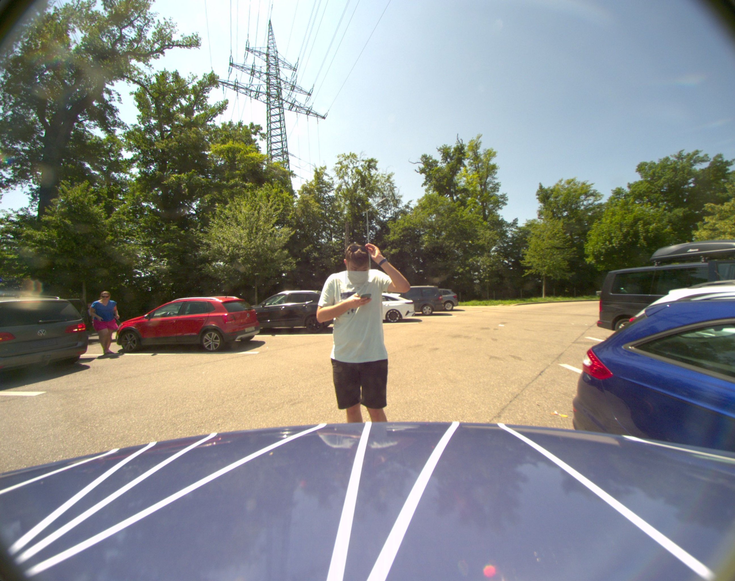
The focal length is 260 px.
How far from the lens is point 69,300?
54.4 ft

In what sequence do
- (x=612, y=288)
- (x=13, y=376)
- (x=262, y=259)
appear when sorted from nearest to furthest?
(x=13, y=376)
(x=612, y=288)
(x=262, y=259)

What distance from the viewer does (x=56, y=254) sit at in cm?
1107

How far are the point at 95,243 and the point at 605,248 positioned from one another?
124 ft

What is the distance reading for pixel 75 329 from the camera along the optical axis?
18.8 ft

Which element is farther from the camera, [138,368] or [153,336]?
[153,336]

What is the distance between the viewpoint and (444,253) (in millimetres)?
29512

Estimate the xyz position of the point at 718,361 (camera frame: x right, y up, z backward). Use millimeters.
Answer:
(1674, -325, -1236)

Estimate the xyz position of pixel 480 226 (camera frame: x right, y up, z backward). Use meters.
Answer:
(12.79, 7.64, -29.59)

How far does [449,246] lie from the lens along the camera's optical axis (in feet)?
92.5

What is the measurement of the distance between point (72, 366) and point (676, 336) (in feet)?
32.1

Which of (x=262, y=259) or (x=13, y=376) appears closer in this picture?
(x=13, y=376)

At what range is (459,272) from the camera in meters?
25.7

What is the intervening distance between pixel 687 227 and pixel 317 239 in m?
64.1

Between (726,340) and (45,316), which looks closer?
(726,340)

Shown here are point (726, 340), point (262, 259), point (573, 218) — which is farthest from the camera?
point (573, 218)

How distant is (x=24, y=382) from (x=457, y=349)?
31.3 feet

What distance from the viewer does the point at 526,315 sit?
14.1 metres

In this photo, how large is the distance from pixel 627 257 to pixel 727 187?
39.3 ft

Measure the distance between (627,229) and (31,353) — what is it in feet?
119

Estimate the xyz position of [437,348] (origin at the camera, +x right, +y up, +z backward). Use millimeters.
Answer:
(1900, -1523, -7129)

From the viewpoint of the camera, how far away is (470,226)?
3174 cm

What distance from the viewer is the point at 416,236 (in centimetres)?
3062
